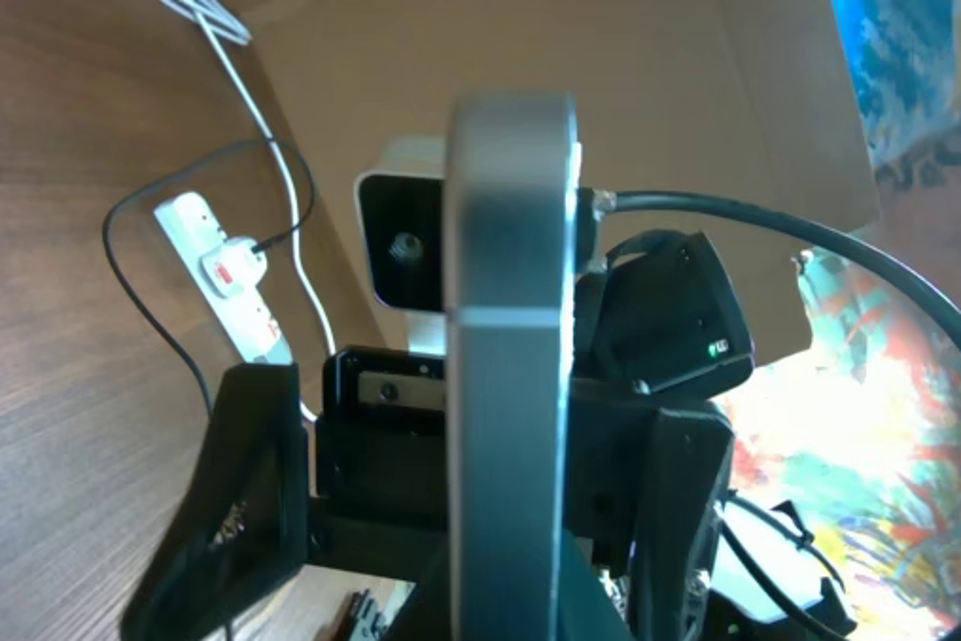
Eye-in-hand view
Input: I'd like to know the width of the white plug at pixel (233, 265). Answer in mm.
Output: Something like 52 millimeters.
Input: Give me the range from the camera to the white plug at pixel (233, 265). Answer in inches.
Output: Estimated at 23.3 inches.
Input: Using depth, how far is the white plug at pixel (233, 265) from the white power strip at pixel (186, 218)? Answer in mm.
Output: 63 millimeters
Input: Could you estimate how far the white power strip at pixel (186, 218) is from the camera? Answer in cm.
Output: Approximately 58.6 centimeters.
